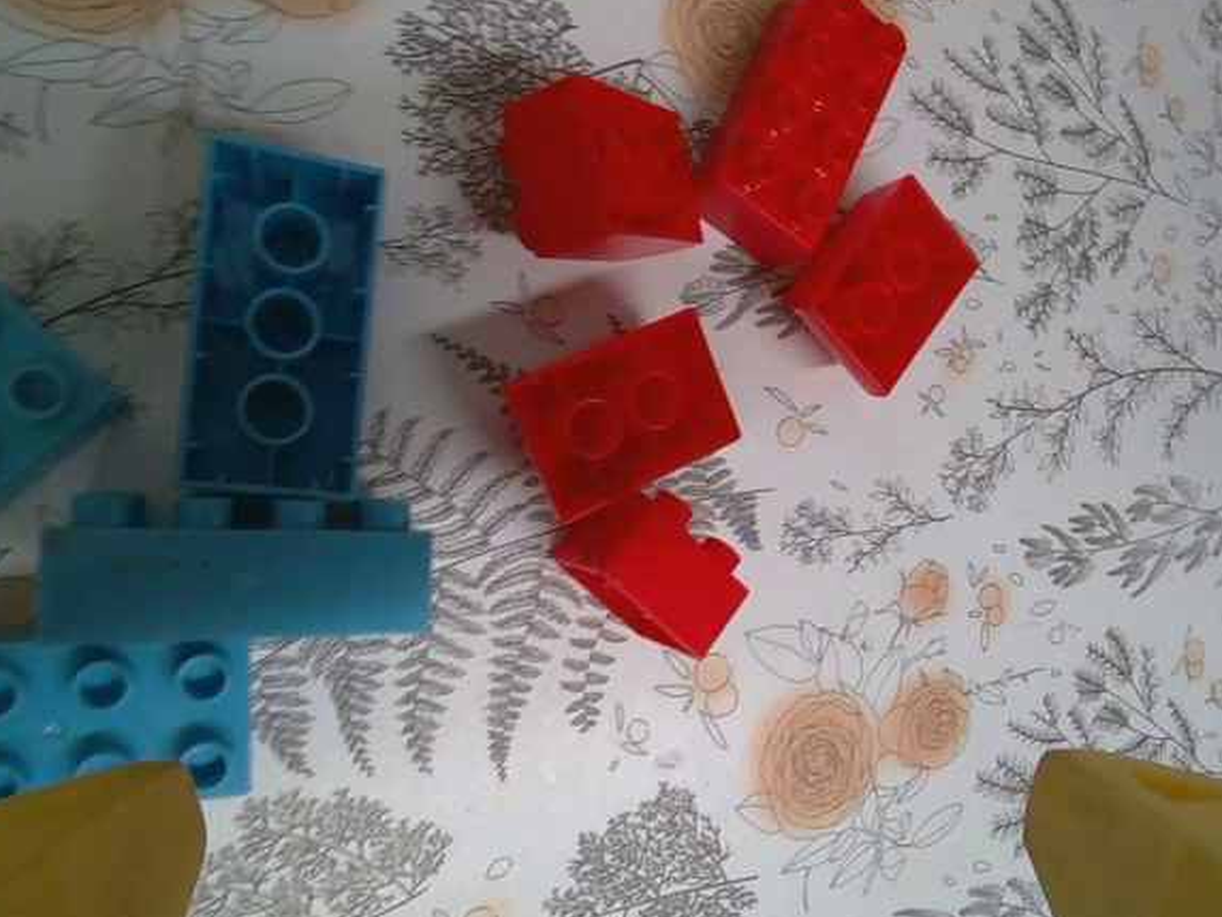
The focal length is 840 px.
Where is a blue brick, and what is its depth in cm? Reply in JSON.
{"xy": [244, 567], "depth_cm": 14.3}
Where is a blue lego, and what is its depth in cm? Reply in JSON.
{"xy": [287, 219], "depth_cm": 15.6}
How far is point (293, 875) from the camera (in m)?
0.177
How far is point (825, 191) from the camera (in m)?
0.199
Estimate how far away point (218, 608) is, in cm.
14.1
